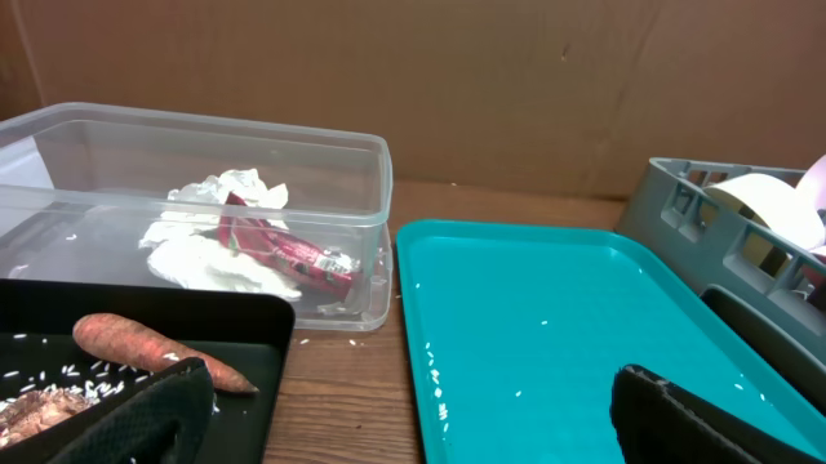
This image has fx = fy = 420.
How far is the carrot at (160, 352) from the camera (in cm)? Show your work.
Actual span ≈ 11.8 cm
Endpoints: (73, 326), (245, 377)
Apparent span = √((245 − 73)² + (377 − 326)²) = 179 px
Distance from the camera = focal length × actual span / apparent span = 420 × 11.8 / 179 = 27.7 cm
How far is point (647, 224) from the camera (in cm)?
52.3
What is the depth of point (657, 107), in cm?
58.4
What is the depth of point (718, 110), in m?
0.590
